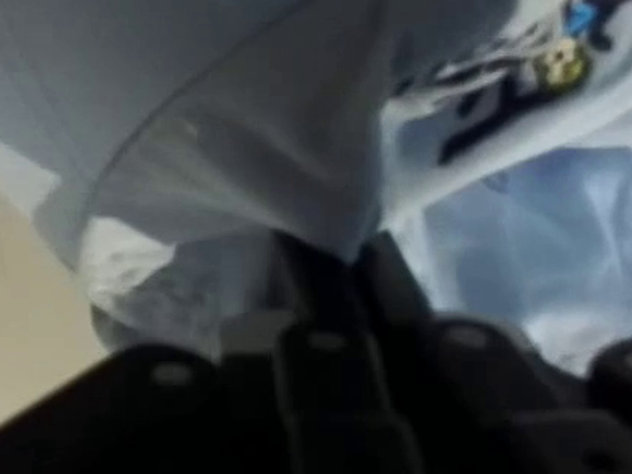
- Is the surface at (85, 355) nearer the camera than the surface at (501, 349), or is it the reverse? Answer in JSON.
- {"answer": "surface at (501, 349)"}
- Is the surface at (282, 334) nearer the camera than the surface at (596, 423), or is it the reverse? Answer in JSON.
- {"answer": "surface at (596, 423)"}
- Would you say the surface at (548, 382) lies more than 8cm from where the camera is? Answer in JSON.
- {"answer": true}
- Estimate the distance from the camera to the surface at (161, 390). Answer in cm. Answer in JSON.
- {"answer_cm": 11.5}
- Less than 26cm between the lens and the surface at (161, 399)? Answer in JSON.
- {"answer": true}
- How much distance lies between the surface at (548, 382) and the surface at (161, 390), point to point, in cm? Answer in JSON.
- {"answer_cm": 4.2}
